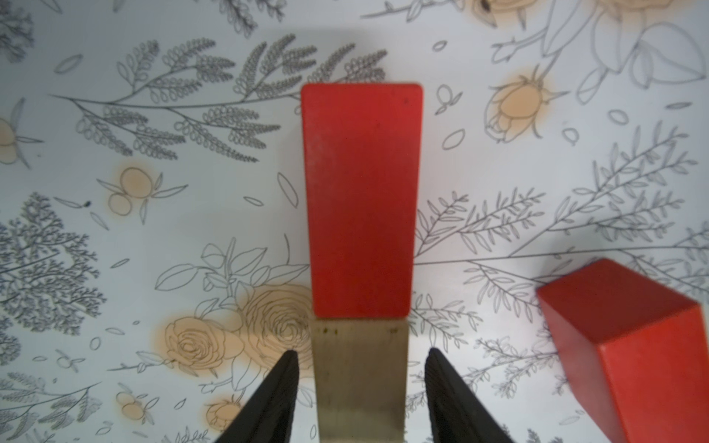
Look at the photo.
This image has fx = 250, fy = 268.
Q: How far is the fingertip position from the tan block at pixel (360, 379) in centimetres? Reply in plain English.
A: That's about 1.9 cm.
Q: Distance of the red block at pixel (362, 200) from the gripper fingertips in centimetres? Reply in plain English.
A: Close to 6.4 cm.
